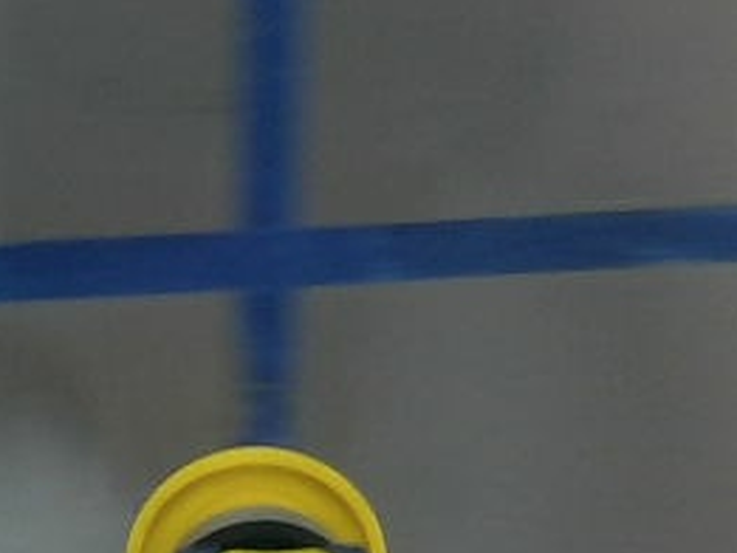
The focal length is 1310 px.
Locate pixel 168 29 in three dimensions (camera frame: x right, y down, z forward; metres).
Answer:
(-0.033, -0.041, 0.212)

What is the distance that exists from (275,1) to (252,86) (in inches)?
0.57

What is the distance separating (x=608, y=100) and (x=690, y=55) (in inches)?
0.67

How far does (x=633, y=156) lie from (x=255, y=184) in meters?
0.070

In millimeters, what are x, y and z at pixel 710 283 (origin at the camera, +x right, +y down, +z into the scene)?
(63, 1, 255)

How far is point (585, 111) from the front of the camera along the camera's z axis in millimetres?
239

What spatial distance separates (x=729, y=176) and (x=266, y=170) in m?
0.087

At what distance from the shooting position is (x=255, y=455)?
0.203m

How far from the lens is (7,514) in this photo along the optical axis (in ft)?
0.724

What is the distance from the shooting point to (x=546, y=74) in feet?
0.772

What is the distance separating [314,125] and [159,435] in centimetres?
6.0

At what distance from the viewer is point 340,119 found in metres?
0.225

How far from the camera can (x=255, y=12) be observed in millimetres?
216

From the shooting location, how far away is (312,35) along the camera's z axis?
0.723 feet

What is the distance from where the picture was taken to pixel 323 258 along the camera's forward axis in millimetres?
229

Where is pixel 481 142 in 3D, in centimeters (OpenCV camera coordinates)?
(1.9, -2.4, 23.4)

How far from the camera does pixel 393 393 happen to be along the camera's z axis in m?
0.239

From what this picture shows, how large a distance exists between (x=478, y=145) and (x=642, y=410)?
6.2cm
